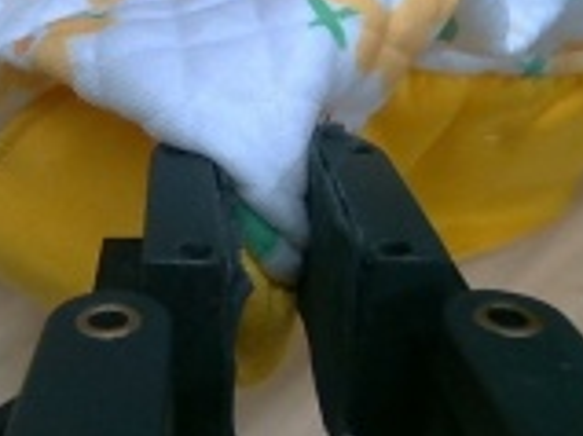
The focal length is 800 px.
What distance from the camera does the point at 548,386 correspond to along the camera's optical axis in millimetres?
66

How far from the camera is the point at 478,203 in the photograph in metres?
0.204

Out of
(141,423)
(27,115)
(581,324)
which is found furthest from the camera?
(581,324)

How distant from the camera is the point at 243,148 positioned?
0.094 m

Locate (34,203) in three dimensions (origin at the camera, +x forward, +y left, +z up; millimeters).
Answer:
(134, 45, 2)

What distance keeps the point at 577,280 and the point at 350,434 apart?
16.3 cm

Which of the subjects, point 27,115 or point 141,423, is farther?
point 27,115

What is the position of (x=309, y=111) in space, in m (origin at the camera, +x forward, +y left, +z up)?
(0.099, -0.002, 0.013)

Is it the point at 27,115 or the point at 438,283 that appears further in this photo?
the point at 27,115

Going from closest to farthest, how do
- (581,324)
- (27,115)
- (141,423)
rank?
(141,423), (27,115), (581,324)

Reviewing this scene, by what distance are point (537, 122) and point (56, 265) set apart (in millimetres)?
108

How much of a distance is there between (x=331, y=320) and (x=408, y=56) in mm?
52

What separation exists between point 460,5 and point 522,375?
0.264ft

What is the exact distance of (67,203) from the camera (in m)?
0.133

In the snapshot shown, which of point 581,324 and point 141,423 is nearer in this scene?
point 141,423

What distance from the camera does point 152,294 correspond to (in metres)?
0.076

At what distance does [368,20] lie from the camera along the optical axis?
0.352 ft

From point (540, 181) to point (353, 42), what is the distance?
0.376 ft

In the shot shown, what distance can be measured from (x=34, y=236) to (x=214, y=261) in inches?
2.86

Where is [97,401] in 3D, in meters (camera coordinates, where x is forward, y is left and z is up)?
(0.060, 0.015, -0.014)

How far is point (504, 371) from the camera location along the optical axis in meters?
0.068

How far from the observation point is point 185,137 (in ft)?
0.313

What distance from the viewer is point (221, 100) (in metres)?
0.096
